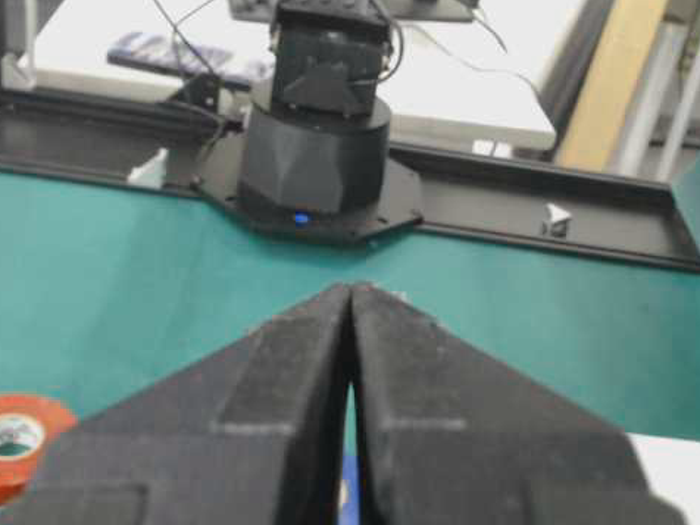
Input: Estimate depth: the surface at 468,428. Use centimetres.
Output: Roughly 8.8 centimetres from the viewpoint.
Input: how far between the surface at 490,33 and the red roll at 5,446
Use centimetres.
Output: It comes to 124.5 centimetres.
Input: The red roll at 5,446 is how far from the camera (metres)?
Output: Its depth is about 0.508 metres.
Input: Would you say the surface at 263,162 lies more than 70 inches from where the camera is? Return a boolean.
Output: False
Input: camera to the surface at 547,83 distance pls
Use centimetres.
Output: 281.2 centimetres from the camera.
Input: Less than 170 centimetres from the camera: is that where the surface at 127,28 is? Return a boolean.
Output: True
